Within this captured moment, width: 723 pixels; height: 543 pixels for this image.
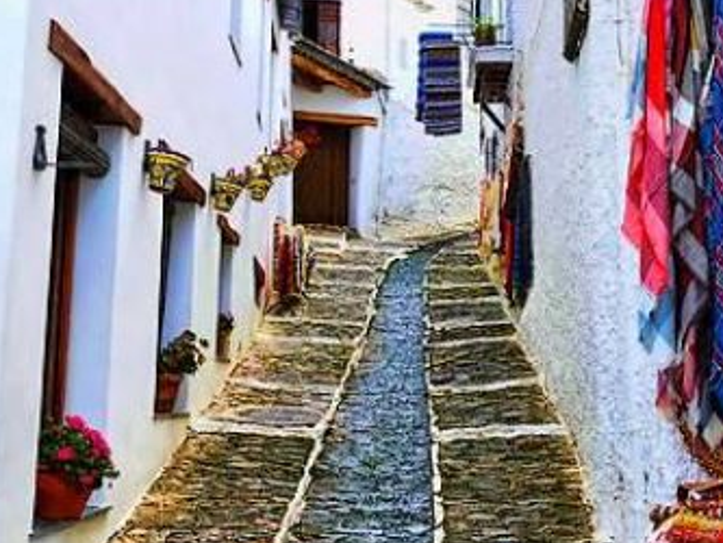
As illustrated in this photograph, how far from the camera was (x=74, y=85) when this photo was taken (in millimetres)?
5213

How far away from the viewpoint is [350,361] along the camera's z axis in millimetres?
11094

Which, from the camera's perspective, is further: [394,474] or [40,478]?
[394,474]

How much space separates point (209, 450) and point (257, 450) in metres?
0.32

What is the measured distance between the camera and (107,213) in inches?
222

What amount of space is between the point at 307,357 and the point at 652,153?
25.6ft

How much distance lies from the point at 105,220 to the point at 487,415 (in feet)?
11.3

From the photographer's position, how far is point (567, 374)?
6.96 metres

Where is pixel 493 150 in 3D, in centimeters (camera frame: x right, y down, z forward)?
(210, -192, 1701)

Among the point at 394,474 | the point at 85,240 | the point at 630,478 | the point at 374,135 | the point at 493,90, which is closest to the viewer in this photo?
the point at 630,478

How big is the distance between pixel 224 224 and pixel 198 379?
1545mm

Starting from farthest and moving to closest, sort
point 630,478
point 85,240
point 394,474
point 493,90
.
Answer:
point 493,90 > point 394,474 > point 85,240 > point 630,478

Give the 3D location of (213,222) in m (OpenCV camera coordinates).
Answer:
(-1.14, -0.39, 8.76)

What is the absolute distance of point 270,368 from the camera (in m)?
10.5

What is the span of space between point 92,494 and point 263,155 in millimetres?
6355

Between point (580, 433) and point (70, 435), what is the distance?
9.45 feet

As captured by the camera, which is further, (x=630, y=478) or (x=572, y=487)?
(x=572, y=487)

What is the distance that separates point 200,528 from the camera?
6.14 metres

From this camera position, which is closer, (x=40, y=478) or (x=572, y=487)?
(x=40, y=478)

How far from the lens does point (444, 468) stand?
22.5 ft

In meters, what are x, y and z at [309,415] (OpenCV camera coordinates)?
(-0.39, 1.13, 8.72)

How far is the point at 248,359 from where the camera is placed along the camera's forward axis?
424 inches

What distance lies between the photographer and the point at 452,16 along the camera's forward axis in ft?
82.3
